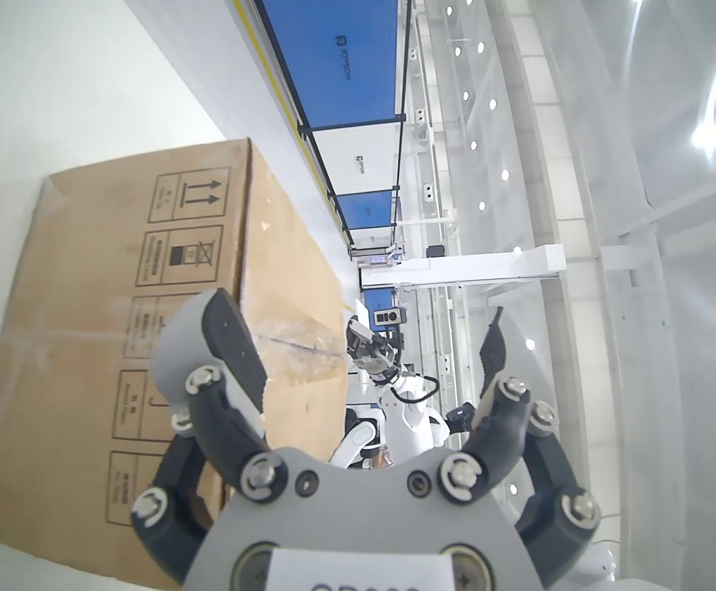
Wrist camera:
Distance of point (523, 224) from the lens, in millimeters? It's about 7274 millimeters away.
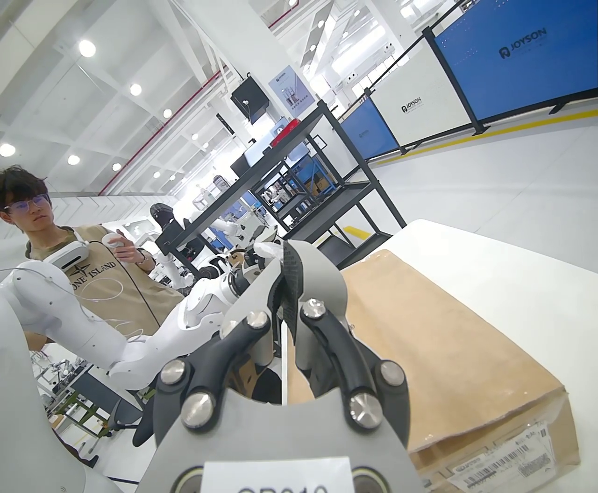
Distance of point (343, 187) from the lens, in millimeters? It's about 1126 millimeters away.
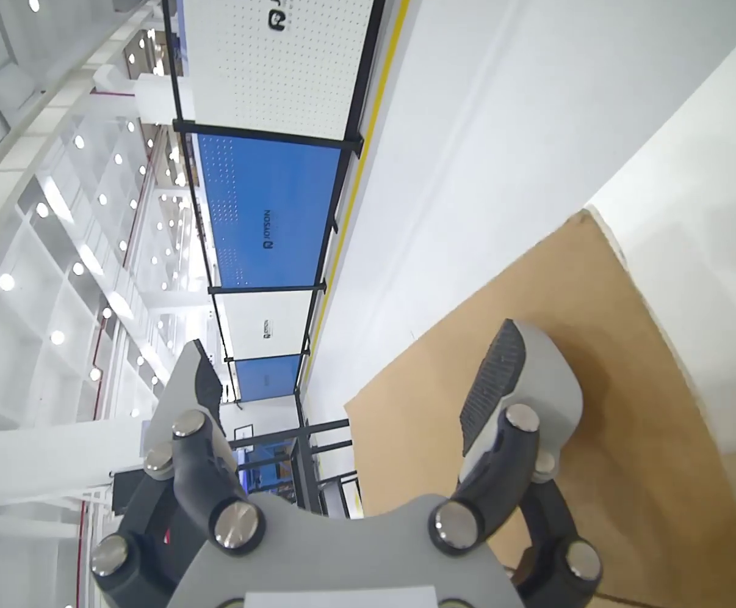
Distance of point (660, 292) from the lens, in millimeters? It's about 190 millimeters away.
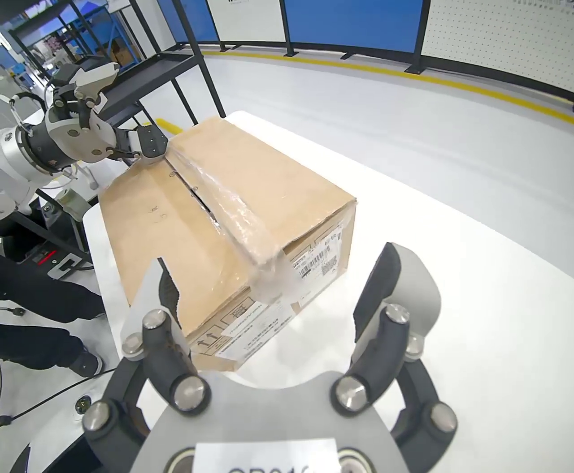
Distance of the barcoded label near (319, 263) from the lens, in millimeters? It's about 269 millimeters away.
